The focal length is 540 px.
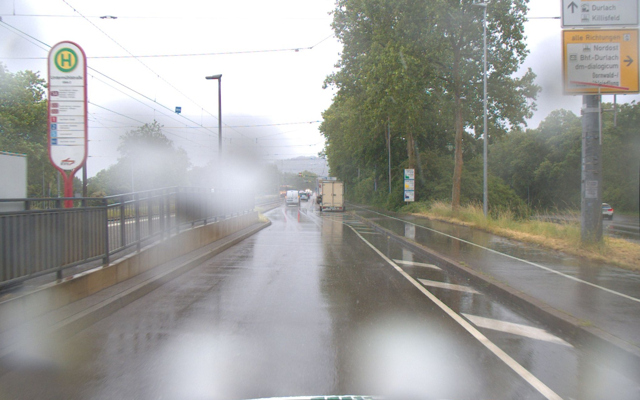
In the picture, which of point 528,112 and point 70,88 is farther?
point 528,112

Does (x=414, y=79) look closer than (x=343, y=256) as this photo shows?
Yes

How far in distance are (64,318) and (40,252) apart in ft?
2.78

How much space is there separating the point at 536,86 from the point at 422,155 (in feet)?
83.0

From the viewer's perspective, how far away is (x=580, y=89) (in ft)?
45.0

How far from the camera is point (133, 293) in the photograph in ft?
25.0

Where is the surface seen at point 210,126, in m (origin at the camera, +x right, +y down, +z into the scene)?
(-6.13, -3.57, 28.83)

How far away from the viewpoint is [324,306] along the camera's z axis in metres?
7.33

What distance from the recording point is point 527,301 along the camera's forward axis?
303 inches

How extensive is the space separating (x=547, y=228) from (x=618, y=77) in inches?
239

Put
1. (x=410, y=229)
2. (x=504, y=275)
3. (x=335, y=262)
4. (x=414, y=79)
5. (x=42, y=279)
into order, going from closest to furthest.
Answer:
(x=42, y=279), (x=504, y=275), (x=414, y=79), (x=410, y=229), (x=335, y=262)

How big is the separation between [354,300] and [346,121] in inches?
2312

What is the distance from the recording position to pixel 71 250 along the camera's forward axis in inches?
270

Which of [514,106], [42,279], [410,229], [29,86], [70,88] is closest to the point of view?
[42,279]

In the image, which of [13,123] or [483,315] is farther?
[13,123]

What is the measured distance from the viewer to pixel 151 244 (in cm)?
1008

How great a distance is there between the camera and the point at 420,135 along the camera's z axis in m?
44.7

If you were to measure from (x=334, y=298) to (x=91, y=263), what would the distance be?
360 centimetres

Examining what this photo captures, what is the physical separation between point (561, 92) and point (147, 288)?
1128 cm

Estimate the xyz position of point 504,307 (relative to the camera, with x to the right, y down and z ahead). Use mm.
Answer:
(2478, 1463, 7456)

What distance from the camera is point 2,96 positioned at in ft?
163

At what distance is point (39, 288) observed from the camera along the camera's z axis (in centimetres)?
586

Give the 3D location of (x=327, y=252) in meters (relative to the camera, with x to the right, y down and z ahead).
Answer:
(0.23, 4.70, 48.03)
